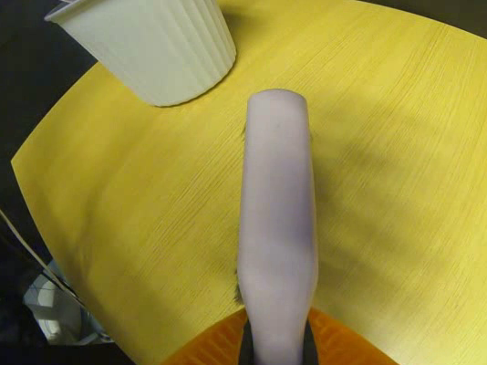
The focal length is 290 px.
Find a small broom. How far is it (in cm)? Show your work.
Pixel: (277, 204)
Edge pixels: (245, 305), (309, 305)
Span in pixels = 309 − 245 = 64 px
Physical span ≈ 2.6 cm
Distance from the camera = focal length × physical span / span in pixels = 290 × 2.6 / 64 = 11.8 cm
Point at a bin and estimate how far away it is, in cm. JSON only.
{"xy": [156, 36], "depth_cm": 25.3}
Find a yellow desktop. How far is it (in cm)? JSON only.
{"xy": [416, 195], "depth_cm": 26.7}
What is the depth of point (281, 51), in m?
0.387
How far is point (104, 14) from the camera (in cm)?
19.2
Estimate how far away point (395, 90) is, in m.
0.317
